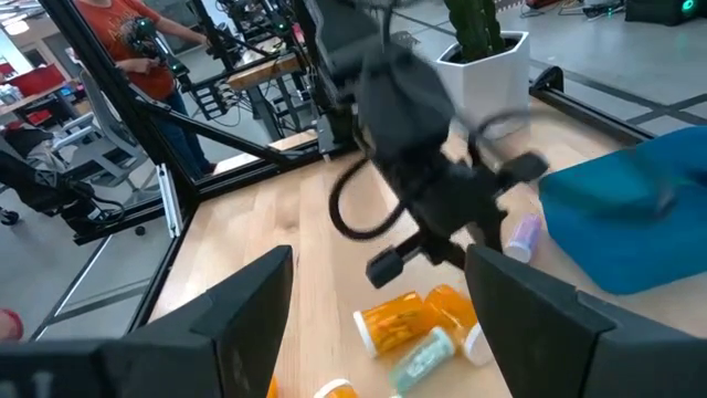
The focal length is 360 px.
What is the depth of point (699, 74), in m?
2.145
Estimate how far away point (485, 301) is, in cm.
9.6
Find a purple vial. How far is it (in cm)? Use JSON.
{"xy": [520, 234], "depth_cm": 39.8}
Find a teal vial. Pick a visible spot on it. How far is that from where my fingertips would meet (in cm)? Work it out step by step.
Where the fingertips would meet: at (388, 258), depth ≈ 10.9 cm
Teal vial: at (425, 354), depth ≈ 32.1 cm
Forward = object depth - fingertip depth = 32.1 - 10.9 = 21.2 cm
Right of the fingertips ≈ 5.5 cm
Down from the fingertips ≈ 12.3 cm
Total distance = sqrt(forward^2 + right^2 + down^2) = sqrt(21.2^2 + 5.5^2 + 12.3^2) = 25.1 cm
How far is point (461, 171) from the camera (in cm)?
27.4
